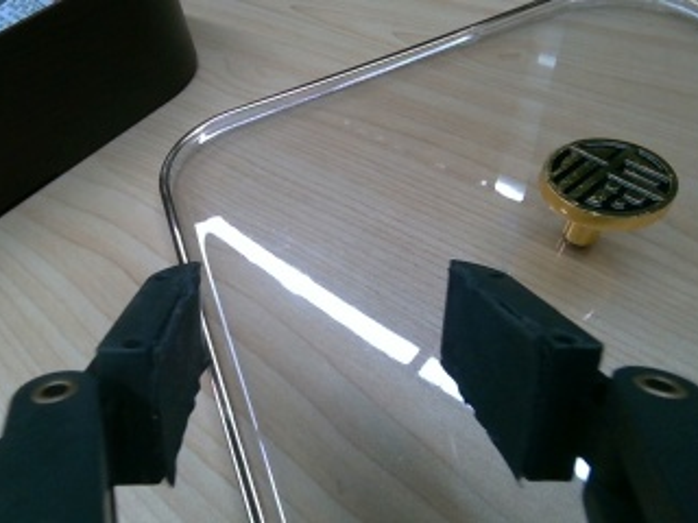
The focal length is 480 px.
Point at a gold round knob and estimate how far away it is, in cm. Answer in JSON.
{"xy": [609, 181], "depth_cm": 13.1}
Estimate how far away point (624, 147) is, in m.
0.137
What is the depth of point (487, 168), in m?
0.179
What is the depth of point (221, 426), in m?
0.137
